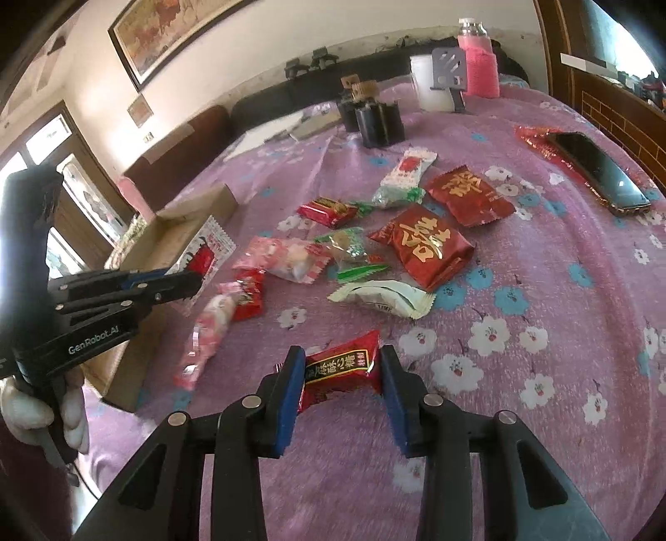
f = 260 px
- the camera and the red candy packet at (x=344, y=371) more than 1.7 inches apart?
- Yes.
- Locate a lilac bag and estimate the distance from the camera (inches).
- I can't spot any lilac bag.
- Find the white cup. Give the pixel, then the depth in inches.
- (x=429, y=83), 11.6 inches
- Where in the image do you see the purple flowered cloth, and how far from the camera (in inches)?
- (x=541, y=291), 4.9 inches
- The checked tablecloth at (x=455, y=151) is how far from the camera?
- This image doesn't seem to have a checked tablecloth in it.
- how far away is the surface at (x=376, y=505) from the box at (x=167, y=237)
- The Euclidean distance from the box at (x=167, y=237) to the surface at (x=376, y=505) measures 18.0 inches.
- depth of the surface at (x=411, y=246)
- Measured from the camera, the surface at (x=411, y=246) is 6.4 inches away.
